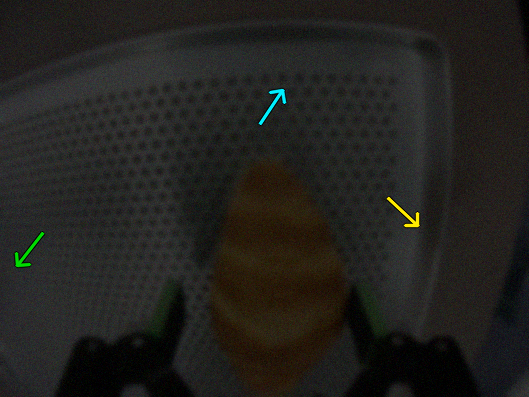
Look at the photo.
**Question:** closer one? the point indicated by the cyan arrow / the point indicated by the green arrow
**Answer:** the point indicated by the cyan arrow

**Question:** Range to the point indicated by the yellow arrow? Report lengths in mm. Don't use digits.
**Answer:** one hundred fifty-eight millimetres

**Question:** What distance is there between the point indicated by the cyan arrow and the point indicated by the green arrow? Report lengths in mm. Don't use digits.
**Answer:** two hundred twenty-five millimetres

